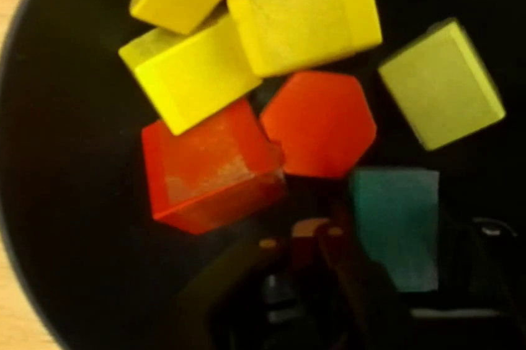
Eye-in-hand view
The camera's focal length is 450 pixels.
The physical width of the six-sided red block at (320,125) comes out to 31 millimetres.
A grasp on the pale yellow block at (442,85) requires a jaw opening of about 28 millimetres.
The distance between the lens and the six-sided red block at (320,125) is 139 millimetres.
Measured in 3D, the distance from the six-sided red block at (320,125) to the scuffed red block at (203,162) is 38 millimetres.
